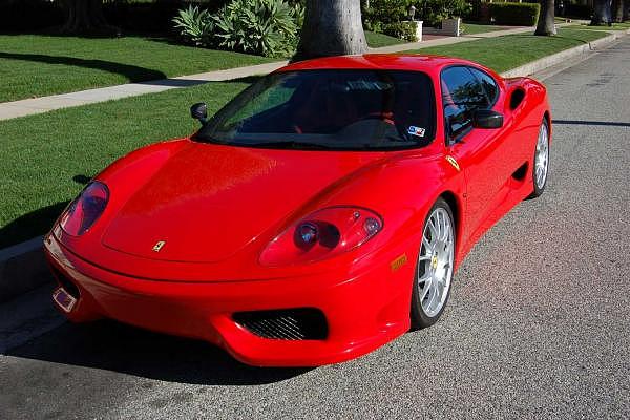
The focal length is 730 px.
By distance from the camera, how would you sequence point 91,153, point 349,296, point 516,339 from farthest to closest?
point 91,153, point 516,339, point 349,296

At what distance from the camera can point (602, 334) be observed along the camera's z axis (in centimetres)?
368

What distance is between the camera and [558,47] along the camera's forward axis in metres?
23.3

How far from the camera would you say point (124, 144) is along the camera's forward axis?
24.7ft

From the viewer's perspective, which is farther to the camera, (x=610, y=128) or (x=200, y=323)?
(x=610, y=128)

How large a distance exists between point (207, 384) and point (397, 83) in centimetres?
214

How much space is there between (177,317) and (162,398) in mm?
408

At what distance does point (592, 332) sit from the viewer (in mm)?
3707

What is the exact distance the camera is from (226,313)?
2947 millimetres

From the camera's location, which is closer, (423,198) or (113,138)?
(423,198)

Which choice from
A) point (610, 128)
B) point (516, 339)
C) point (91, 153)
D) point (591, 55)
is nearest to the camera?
point (516, 339)

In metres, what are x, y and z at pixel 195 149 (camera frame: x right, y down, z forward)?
(-0.70, -0.35, 4.25)

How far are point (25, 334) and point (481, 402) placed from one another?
7.70 feet

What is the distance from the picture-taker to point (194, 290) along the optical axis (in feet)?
9.68

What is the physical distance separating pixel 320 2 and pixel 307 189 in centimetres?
1034

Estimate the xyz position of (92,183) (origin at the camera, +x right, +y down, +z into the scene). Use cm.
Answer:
(-120, -15, 394)

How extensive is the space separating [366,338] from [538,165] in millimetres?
3453

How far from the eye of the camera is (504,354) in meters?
3.48

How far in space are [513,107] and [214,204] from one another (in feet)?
9.59

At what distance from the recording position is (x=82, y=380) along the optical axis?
328 cm

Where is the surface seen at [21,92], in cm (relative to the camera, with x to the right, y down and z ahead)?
(-463, -185, 1145)

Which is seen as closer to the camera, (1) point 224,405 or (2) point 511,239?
(1) point 224,405

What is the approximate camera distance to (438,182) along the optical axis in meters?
3.66
